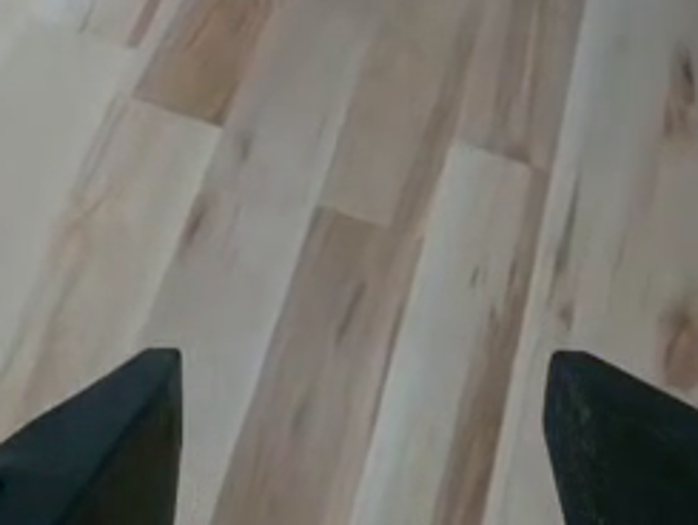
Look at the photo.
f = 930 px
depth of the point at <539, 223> 36.9 cm
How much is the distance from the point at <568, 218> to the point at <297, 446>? 14.4 cm
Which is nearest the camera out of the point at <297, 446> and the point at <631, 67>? the point at <297, 446>
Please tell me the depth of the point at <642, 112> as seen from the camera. 40.3 cm
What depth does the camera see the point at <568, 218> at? 37.3 cm
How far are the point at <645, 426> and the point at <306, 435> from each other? 23.7 cm
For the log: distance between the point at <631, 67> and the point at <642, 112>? 2.4 cm
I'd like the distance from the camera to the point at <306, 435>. 31.7 cm
